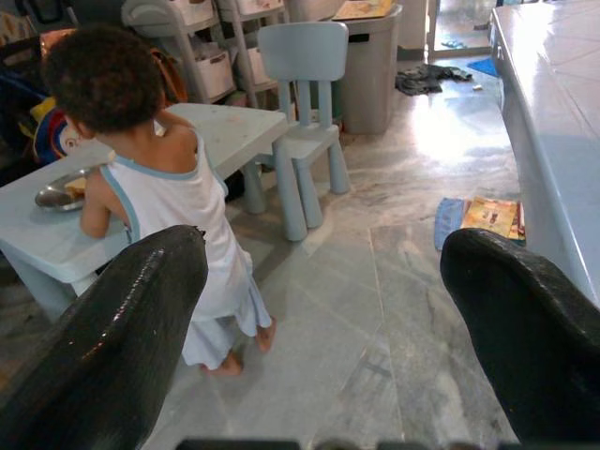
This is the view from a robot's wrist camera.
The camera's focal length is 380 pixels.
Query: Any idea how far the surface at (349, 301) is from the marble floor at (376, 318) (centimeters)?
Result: 9.6
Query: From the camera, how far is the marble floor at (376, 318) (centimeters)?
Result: 104.6
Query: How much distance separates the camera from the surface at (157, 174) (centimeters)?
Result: 62.3
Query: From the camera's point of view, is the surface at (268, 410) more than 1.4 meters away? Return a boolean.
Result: false
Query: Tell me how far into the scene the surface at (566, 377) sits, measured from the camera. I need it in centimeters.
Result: 6.3
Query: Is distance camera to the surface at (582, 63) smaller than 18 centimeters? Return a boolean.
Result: false
